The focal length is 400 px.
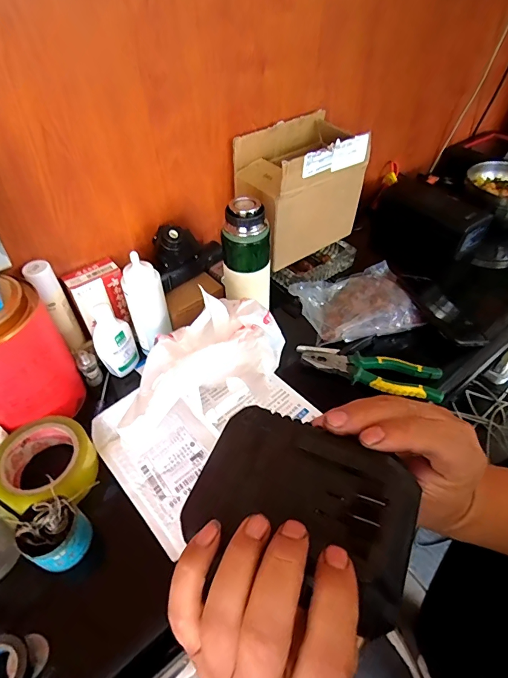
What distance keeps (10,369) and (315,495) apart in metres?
0.364

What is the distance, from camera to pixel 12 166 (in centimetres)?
43.6

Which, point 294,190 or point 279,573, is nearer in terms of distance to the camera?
point 279,573

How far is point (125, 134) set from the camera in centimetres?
49.7

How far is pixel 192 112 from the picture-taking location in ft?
1.731

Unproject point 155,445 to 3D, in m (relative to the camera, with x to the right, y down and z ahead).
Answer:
(-0.120, 0.130, 0.484)

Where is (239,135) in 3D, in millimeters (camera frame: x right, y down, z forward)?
(-22, -303, 587)

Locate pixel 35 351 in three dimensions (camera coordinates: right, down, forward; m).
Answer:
(-0.252, 0.015, 0.456)

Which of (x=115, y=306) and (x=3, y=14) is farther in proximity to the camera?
(x=115, y=306)

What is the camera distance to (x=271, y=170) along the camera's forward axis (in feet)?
1.955

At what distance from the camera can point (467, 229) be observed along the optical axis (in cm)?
69.6

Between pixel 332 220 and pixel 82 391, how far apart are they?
0.482 m

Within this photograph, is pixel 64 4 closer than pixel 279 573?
No

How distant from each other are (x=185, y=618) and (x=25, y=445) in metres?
0.375

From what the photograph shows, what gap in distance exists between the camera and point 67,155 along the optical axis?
1.527 feet

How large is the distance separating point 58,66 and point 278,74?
1.030ft

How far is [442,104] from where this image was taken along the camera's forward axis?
0.837 metres

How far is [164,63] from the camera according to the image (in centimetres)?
47.6

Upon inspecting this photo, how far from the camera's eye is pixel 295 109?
63.7cm

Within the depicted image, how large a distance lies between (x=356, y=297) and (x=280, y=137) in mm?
275

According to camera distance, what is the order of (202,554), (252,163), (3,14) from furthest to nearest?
1. (252,163)
2. (3,14)
3. (202,554)

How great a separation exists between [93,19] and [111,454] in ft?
1.583

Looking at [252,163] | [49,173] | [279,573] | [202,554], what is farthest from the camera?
[252,163]
